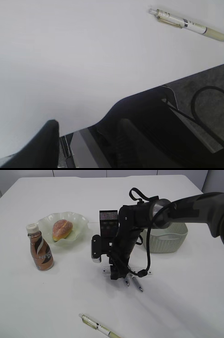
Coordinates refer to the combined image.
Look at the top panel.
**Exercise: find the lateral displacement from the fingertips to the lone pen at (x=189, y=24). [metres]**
The side offset from the fingertips to the lone pen at (x=189, y=24) works out to 0.156m right.

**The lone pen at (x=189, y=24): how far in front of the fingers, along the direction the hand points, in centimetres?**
The gripper's remaining advance to be level with the lone pen at (x=189, y=24) is 25.0cm.

